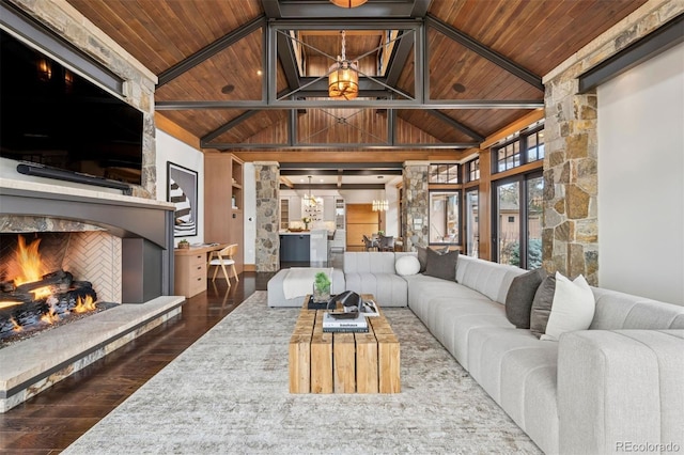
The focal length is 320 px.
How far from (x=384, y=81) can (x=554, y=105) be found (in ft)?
11.2

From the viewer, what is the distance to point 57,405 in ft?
6.68

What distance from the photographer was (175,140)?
19.5 ft

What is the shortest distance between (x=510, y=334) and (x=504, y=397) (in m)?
0.42

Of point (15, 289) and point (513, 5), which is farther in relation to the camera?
point (513, 5)

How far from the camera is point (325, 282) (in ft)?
10.1

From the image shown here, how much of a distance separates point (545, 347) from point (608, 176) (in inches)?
108

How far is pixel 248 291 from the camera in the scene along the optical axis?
5477 millimetres

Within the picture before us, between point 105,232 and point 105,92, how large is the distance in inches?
58.2

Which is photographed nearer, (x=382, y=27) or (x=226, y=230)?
(x=382, y=27)

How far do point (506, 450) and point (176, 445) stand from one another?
1.66 m

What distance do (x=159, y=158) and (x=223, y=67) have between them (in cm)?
184

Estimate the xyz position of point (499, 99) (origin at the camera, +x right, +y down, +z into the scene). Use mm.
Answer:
(2315, -1876, 4715)

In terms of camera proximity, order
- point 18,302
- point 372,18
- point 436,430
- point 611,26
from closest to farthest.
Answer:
point 436,430
point 18,302
point 611,26
point 372,18

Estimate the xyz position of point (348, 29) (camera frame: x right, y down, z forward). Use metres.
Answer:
(0.09, -2.66, 4.30)

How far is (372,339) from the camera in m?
2.17

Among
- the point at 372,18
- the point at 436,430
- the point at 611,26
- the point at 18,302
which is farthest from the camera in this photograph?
the point at 372,18

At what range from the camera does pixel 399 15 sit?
430cm

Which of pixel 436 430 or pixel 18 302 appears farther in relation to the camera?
pixel 18 302

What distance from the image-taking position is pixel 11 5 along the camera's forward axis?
95.8 inches

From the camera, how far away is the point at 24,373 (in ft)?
6.63

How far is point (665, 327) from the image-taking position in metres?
1.50

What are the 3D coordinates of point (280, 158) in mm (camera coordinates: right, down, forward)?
(-1561, -1751, 8156)
